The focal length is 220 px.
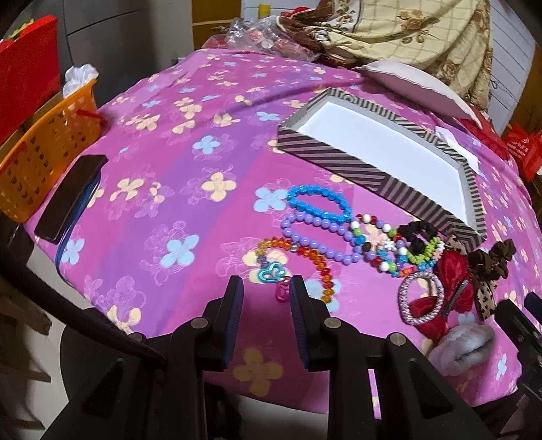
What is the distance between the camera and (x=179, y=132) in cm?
29.7

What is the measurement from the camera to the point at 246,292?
0.581ft

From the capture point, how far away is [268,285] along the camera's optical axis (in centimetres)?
18.2

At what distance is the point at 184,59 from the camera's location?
60.1 cm

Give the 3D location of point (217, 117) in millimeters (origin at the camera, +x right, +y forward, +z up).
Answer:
(-88, 325, 172)

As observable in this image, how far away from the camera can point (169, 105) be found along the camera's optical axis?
37.3cm

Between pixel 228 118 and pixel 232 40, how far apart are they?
0.630m

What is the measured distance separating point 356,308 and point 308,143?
0.197 meters

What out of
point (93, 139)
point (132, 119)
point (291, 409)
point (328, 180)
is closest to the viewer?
point (291, 409)

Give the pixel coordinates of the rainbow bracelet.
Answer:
(302, 254)

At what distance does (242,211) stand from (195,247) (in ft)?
0.203

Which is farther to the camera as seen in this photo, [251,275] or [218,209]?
[218,209]

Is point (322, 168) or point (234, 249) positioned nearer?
point (234, 249)

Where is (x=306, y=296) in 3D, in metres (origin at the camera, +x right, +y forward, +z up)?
(0.017, 0.097, -0.036)

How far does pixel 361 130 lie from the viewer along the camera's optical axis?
34.4cm

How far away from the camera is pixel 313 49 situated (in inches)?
27.79

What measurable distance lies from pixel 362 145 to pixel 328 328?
0.320 meters

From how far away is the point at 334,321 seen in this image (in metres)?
0.075
